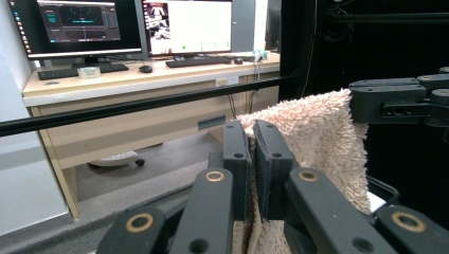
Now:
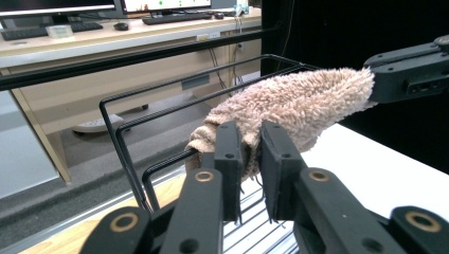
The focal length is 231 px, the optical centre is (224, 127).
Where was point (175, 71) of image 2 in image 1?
[192, 112]
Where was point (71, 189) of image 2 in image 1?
[78, 227]
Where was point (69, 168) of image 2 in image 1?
[79, 203]
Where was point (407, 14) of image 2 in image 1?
[428, 70]
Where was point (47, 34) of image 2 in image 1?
[77, 75]
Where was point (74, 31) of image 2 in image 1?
[102, 72]
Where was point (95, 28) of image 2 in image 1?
[122, 69]
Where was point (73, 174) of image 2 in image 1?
[82, 209]
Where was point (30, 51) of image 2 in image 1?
[60, 91]
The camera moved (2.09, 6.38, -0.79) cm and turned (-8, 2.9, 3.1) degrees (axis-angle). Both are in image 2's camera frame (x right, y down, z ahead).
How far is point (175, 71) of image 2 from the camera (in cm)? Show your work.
Match in image 1: (192, 112)
Lens distortion: small
With the camera's turn undone = (192, 112) rotated by (8, -2.9, -3.1) degrees = (178, 81)
Parallax in y = 81 − 71 = 10 px
Pixels from centre = 81 − 127 = -46 px
Depth = (focal length × move down − pixels from centre × move ahead) ÷ parallax = (231 × 6.38 − (-46) × (-0.79)) ÷ 10 = (1473.78 − 36.34) ÷ 10 = 1437.44 ÷ 10 = 143.7 cm
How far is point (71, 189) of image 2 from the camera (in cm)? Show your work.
Match in image 1: (78, 227)
Lens distortion: small
With the camera's turn undone = (78, 227) rotated by (8, -2.9, -3.1) degrees = (74, 201)
Parallax in y = 201 − 189 = 12 px
Pixels from centre = 201 − 127 = 74 px
Depth = (focal length × move down − pixels from centre × move ahead) ÷ parallax = (231 × 6.38 − 74 × (-0.79)) ÷ 12 = (1473.78 − (-58.46)) ÷ 12 = 1532.24 ÷ 12 = 127.7 cm
